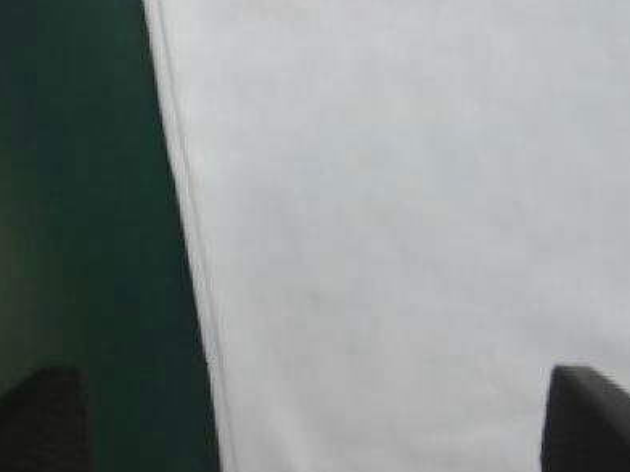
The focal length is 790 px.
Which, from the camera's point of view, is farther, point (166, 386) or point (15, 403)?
point (166, 386)

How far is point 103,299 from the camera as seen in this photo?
0.672 ft

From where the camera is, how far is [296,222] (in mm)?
208

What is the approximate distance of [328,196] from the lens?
20.8 centimetres

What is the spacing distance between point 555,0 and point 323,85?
6.4 centimetres

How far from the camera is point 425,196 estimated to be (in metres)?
0.211

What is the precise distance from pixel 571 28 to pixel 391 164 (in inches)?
2.32

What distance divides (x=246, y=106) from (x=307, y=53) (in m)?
0.021

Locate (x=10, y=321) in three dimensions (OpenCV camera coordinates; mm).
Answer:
(-78, 22, 206)

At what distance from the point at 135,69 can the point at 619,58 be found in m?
0.126

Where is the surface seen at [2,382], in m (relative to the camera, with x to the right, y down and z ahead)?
(-0.080, 0.038, 0.206)

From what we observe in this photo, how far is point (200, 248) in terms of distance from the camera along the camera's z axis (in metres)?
0.206

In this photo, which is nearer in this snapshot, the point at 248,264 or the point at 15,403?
the point at 15,403

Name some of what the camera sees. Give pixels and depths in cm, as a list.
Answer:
- T-shirt [499, 156]: 21.1 cm

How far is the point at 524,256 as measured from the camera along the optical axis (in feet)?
0.709

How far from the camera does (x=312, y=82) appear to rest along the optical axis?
0.666ft

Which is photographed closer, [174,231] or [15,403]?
[15,403]

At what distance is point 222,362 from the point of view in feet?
0.691
